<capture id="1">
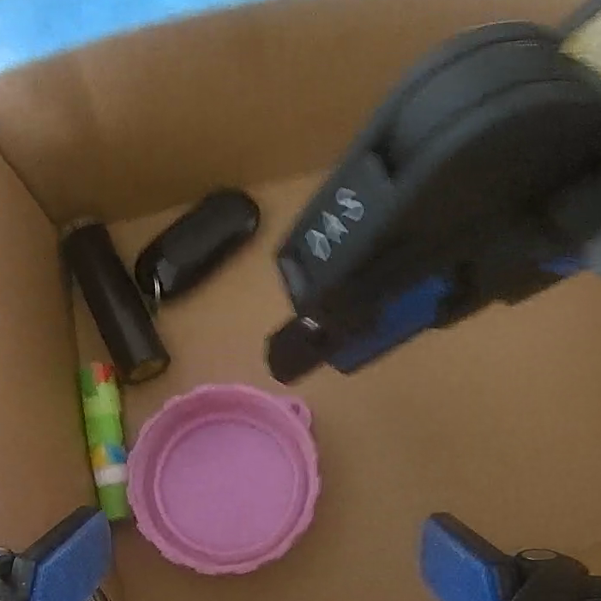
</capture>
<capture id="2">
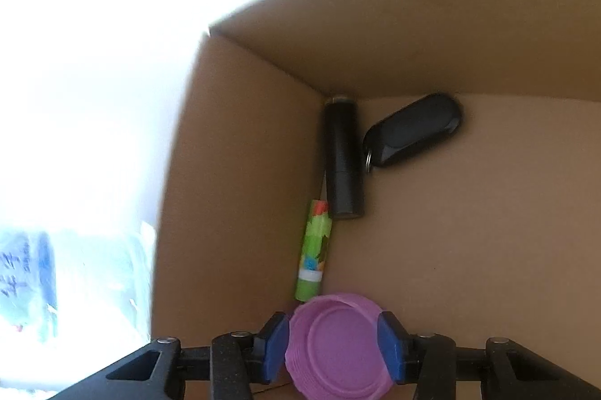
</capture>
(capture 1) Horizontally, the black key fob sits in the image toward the left.
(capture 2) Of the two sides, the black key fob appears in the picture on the right.
